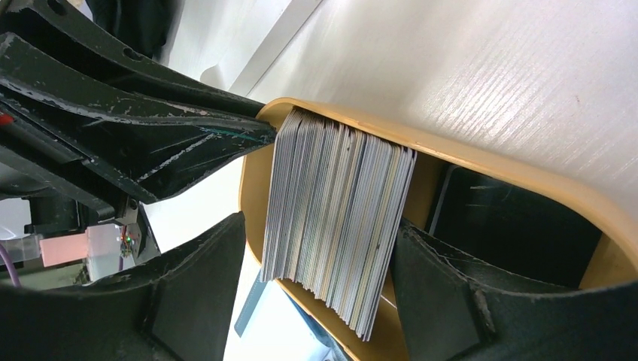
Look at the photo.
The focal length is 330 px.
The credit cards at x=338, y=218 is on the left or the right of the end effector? right
